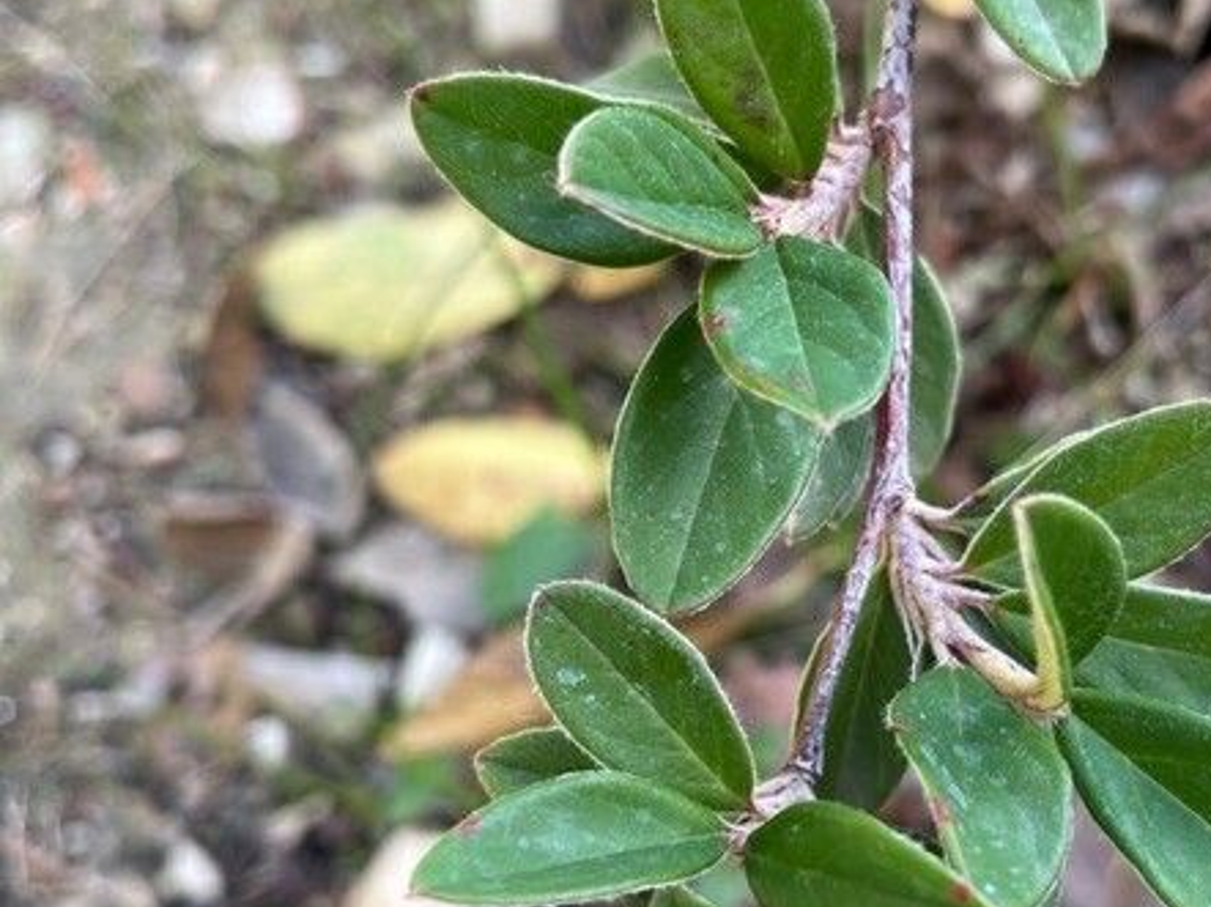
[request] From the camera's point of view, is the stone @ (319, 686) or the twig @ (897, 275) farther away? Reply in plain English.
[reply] Of the two, the twig @ (897, 275) and the stone @ (319, 686), the farther is the stone.
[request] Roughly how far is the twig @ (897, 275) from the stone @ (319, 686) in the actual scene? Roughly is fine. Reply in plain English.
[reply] A string stretched from the twig @ (897, 275) to the stone @ (319, 686) would measure 5in.
